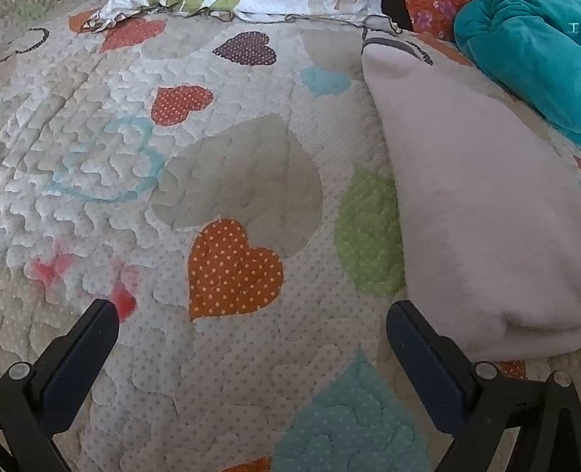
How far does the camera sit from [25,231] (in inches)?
6.10

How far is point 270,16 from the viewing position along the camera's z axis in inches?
13.60

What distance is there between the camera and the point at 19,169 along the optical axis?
180 millimetres

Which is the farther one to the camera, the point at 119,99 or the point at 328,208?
the point at 119,99

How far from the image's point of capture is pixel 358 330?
0.159 meters

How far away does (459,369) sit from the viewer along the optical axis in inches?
2.75

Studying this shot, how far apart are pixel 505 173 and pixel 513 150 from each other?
1.68 inches

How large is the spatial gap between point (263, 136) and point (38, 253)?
0.180m

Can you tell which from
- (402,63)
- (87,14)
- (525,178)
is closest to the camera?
(525,178)

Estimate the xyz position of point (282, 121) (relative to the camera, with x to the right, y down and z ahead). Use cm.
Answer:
(-0.6, -9.2, 24.5)

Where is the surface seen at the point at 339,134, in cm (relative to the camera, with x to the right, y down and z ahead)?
(4.1, -8.0, 24.2)

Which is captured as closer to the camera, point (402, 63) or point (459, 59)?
point (402, 63)

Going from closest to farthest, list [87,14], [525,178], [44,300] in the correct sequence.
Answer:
1. [44,300]
2. [525,178]
3. [87,14]

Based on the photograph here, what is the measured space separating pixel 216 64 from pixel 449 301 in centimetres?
29.8

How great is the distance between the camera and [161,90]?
0.255 meters

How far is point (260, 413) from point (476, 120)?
0.235m

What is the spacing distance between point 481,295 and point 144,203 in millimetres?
197

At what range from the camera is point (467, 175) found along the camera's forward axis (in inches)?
6.37

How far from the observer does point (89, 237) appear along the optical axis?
0.540 ft

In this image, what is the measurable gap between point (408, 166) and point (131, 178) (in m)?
0.184

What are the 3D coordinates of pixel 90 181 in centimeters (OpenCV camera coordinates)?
(-14.0, -3.6, 18.8)

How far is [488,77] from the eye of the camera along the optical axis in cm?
35.7
